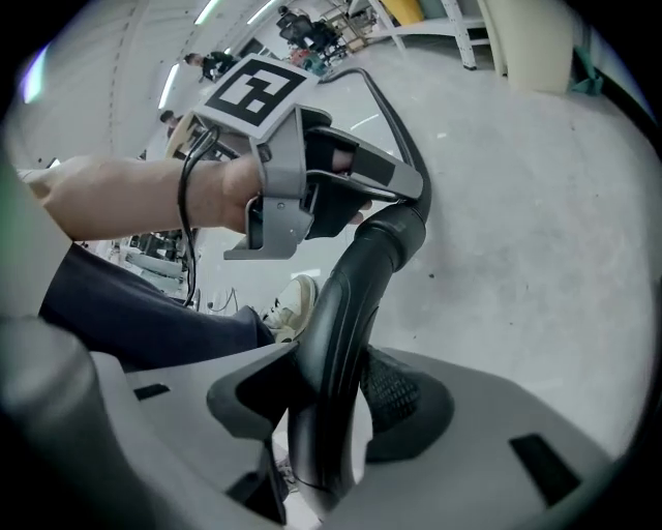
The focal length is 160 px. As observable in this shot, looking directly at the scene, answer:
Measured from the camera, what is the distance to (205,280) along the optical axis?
1.047 m

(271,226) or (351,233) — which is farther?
(351,233)

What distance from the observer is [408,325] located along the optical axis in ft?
0.718

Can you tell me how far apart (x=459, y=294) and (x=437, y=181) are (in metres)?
0.210

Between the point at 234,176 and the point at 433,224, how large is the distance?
0.283 metres

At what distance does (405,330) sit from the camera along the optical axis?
21.8 cm

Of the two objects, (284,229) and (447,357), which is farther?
(447,357)

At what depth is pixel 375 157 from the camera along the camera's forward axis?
10.2 centimetres

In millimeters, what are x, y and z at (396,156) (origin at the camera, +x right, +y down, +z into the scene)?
(156, -263, 305)

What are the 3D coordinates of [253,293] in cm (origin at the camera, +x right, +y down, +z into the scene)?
(-26.2, 8.5, 50.5)

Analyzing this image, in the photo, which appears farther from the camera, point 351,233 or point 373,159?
point 351,233

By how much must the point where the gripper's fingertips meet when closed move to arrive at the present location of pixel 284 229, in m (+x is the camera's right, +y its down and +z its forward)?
(-0.027, -0.083, 0.006)

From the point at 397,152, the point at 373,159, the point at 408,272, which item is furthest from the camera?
the point at 397,152

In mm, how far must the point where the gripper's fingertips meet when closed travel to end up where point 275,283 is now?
369

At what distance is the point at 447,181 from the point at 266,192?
311 mm

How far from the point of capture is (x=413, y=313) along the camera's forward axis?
219 mm

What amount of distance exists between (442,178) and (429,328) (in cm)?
26.9

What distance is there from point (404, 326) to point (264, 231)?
0.757 feet

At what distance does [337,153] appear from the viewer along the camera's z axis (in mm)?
103

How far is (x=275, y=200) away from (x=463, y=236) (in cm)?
26.4

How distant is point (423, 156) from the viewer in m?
0.266

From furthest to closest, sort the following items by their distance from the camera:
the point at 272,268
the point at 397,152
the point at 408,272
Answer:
the point at 272,268 > the point at 397,152 > the point at 408,272

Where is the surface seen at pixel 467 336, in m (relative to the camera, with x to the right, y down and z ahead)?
(0.188, 0.094, 0.165)

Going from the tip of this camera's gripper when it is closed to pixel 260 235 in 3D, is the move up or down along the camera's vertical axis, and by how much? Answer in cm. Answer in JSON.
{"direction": "up", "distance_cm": 7.9}

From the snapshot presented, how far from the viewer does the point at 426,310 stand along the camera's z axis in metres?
0.209

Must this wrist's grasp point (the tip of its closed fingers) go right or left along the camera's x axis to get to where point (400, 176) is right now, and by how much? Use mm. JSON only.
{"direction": "right", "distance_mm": 65}

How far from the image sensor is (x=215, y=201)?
0.379ft
